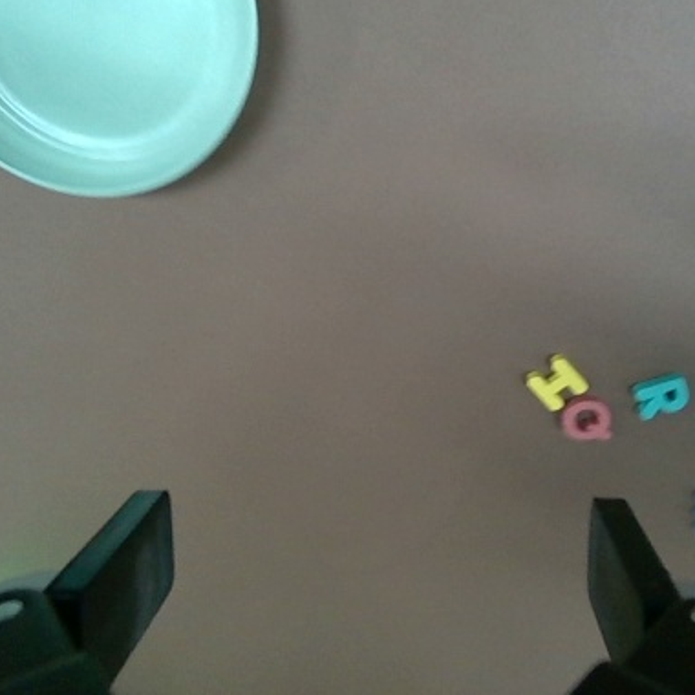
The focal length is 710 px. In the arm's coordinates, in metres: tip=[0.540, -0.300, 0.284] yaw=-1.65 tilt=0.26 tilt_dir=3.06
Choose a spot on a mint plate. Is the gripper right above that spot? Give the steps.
Mint plate: at (70, 2)
Where the gripper would land: (409, 201)
Error right in the image ≈ -0.188 m
Error up in the image ≈ 0.119 m
Image right, in the arm's axes = (cos(yaw), sin(yaw)) = (cos(-1.65), sin(-1.65)) = (-0.079, -0.997)
Image up, in the arm's axes = (-sin(yaw), cos(yaw)) = (0.997, -0.079)
Move = error right × image right + error up × image up = -0.188 × (-0.079, -0.997) + 0.119 × (0.997, -0.079) = (0.133, 0.178) m
Target = tip + move = (0.540, -0.300) + (0.133, 0.178) = (0.673, -0.122) m
Length of the move = √(0.133² + 0.178²) = 0.222 m
Lined up (within 0.02 m)? 0.222 ≥ 0.02, so no
